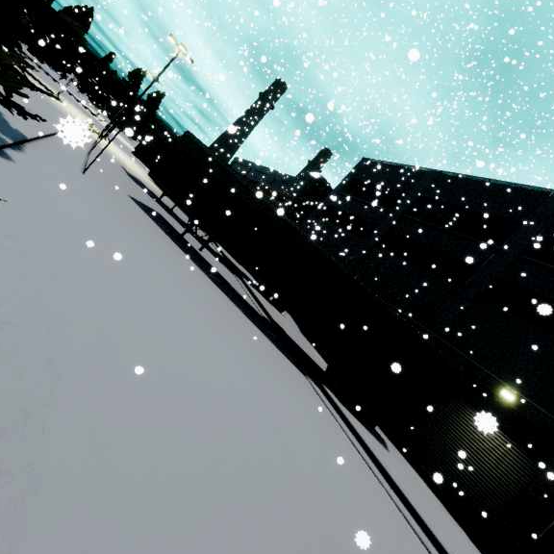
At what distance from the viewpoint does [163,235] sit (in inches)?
519

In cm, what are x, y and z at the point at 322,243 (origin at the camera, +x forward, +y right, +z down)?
(2646, 390, -287)

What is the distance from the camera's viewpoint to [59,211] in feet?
21.7

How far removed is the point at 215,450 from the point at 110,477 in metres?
1.71

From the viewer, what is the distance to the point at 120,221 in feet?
32.7

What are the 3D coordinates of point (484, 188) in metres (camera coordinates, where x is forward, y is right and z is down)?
(19.46, 13.02, -5.55)

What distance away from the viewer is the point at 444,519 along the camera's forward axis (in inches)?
365

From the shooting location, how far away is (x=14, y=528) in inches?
81.1

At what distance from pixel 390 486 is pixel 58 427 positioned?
29.0 ft

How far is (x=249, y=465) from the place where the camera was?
4638mm

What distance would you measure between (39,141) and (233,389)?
407 inches

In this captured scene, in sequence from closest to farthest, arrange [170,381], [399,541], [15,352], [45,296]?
[15,352], [45,296], [170,381], [399,541]

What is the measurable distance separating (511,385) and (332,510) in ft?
39.7

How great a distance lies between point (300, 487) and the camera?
17.2 ft

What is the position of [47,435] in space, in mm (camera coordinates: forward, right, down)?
(2724, -2039, 1403)

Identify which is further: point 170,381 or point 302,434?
point 302,434

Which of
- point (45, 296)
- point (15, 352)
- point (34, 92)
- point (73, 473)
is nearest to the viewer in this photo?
point (73, 473)

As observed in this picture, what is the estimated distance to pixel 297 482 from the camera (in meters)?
5.30

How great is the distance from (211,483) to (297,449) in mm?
2979

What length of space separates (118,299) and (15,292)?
6.71ft

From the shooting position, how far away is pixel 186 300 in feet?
28.0

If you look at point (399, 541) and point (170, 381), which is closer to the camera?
point (170, 381)

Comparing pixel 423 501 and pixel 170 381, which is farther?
pixel 423 501
